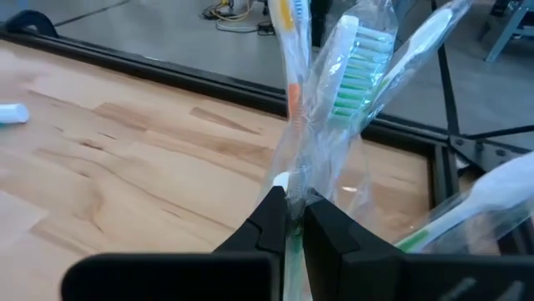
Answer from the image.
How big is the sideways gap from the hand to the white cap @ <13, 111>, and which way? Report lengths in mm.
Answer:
Left: 310 mm
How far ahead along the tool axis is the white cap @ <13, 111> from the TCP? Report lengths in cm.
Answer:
Approximately 21.7 cm
